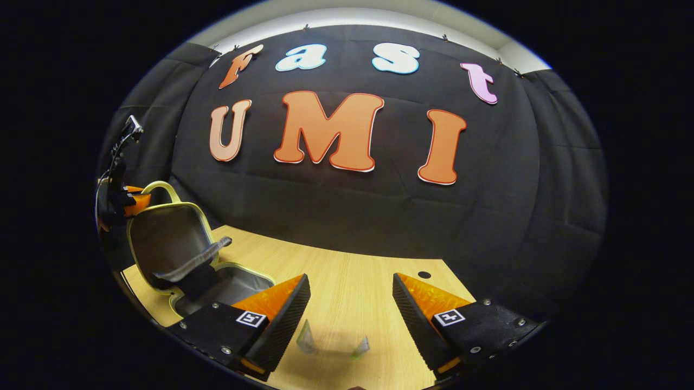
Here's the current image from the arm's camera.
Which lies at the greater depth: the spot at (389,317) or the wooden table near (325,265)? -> the wooden table near (325,265)
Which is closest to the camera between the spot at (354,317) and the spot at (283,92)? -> the spot at (354,317)
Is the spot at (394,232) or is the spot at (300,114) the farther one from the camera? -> the spot at (394,232)
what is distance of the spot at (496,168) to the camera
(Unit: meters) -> 0.528 m
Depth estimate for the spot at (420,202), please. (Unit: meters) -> 0.609 m
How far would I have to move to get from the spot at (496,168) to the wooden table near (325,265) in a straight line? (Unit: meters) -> 0.833 m
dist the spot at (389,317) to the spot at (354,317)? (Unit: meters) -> 0.095 m
